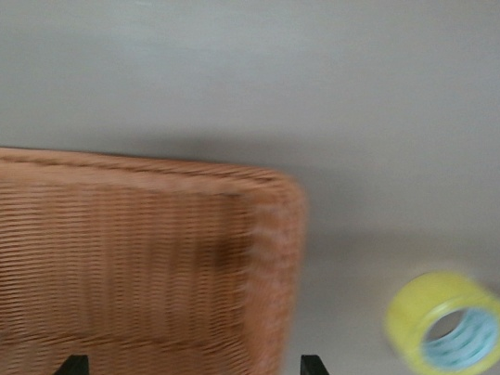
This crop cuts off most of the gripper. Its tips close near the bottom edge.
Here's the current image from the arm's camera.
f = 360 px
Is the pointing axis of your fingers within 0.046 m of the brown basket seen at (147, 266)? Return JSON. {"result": false}
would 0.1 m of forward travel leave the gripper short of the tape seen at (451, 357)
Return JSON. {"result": true}
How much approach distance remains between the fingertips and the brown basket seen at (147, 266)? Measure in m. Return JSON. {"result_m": 0.202}
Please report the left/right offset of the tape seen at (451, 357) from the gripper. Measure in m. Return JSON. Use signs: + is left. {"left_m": -0.266}
